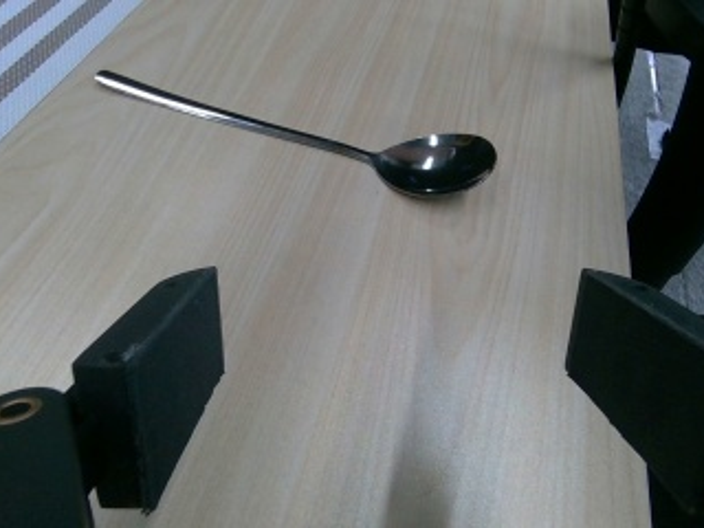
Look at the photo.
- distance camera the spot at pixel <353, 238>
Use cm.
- ~19 cm.
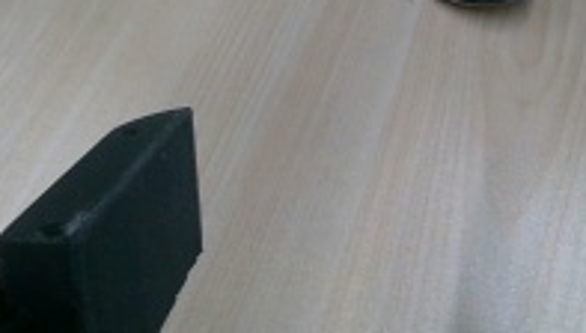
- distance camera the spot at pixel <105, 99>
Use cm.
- ~18 cm.
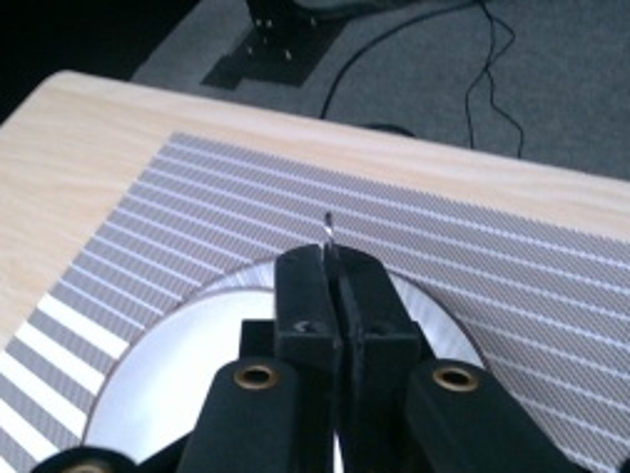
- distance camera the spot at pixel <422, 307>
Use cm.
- ~24 cm.
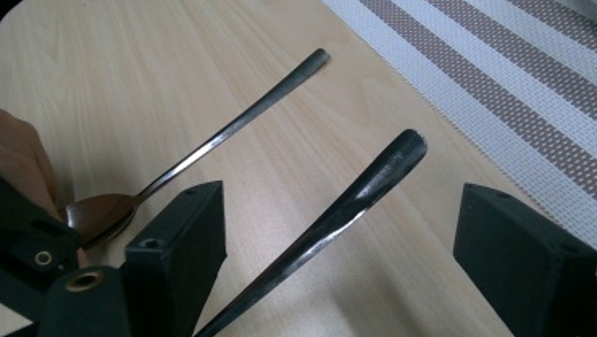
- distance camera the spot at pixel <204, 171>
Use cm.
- ~19 cm.
